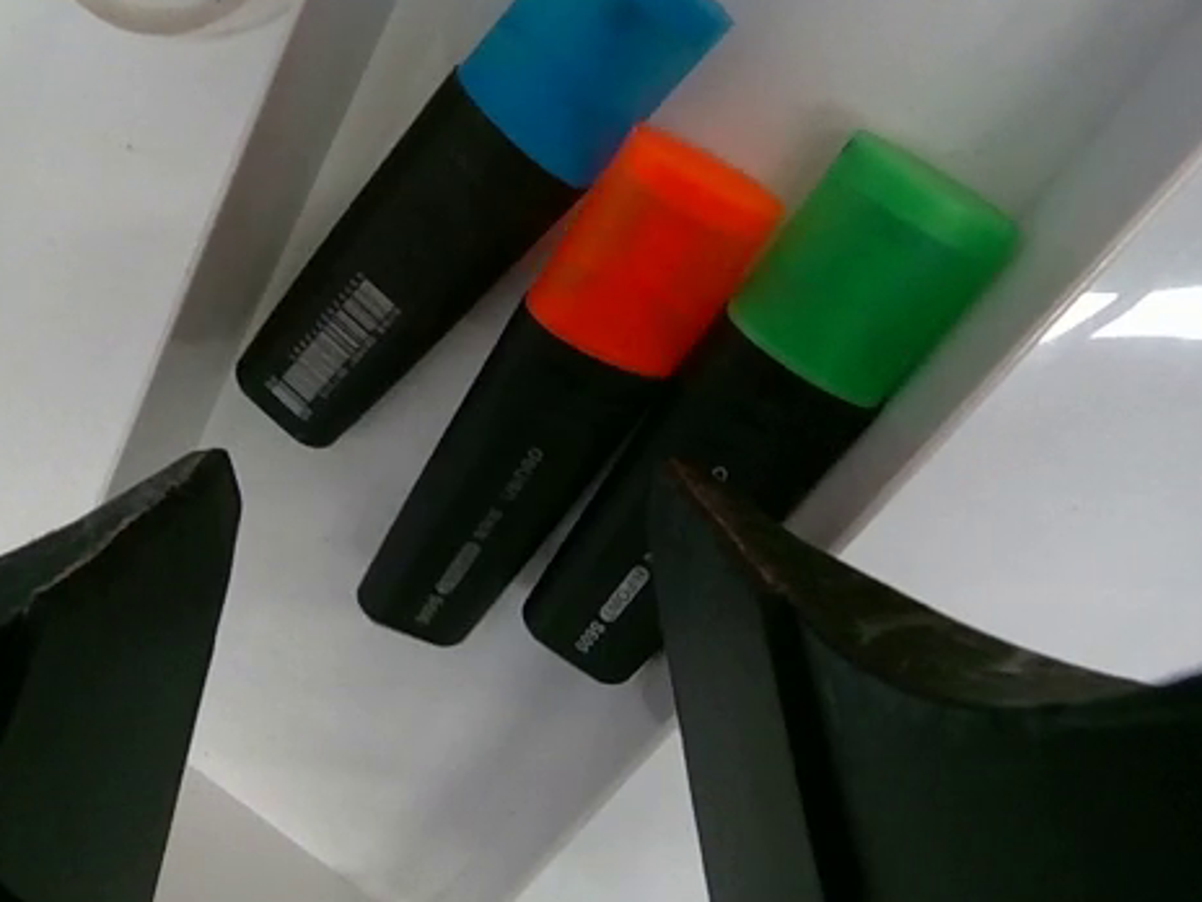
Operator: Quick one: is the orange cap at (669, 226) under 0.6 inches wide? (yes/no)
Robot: no
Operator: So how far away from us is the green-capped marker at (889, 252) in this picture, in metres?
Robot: ~0.137 metres
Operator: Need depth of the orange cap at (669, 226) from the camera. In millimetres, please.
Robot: ~148 millimetres
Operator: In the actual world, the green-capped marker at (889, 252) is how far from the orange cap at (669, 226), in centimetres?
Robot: ~3.0 centimetres
